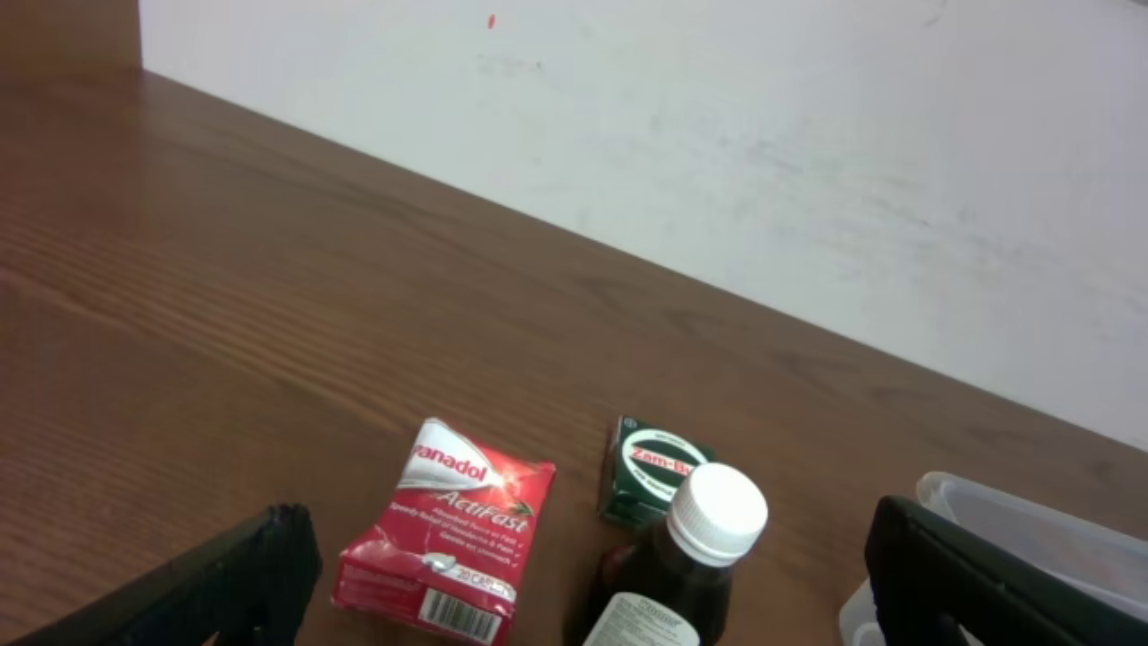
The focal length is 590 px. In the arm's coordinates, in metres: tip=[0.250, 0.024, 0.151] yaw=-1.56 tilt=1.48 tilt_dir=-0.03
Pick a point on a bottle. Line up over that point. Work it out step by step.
Bottle: at (664, 580)
Going straight down, the gripper lands: below the image
Error right in the image ≈ 0.065 m
Error up in the image ≈ 0.063 m
Image right, in the arm's axes = (cos(yaw), sin(yaw)) = (cos(-1.56), sin(-1.56)) = (0.011, -1.000)
Image up, in the arm's axes = (-sin(yaw), cos(yaw)) = (1.000, 0.011)
Move = error right · image right + error up · image up = 0.065 · (0.011, -1.000) + 0.063 · (1.000, 0.011) = (0.064, -0.064) m
Goal = tip + move = (0.250, 0.024) + (0.064, -0.064) = (0.314, -0.040) m
Distance to move = √(0.064² + (-0.064)²) = 0.091 m
Lined up already (within 0.02 m)? 0.091 ≥ 0.02, so no
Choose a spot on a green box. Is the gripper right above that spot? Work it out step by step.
Green box: at (652, 460)
Going straight down, the gripper lands: below the image
Error right in the image ≈ 0.094 m
Error up in the image ≈ 0.178 m
Image right, in the arm's axes = (cos(yaw), sin(yaw)) = (cos(-1.56), sin(-1.56)) = (0.011, -1.000)
Image up, in the arm's axes = (-sin(yaw), cos(yaw)) = (1.000, 0.011)
Move = error right · image right + error up · image up = 0.094 · (0.011, -1.000) + 0.178 · (1.000, 0.011) = (0.179, -0.092) m
Goal = tip + move = (0.250, 0.024) + (0.179, -0.092) = (0.429, -0.068) m
Distance to move = √(0.179² + (-0.092)²) = 0.201 m
Lined up (within 0.02 m)? 0.201 ≥ 0.02, so no
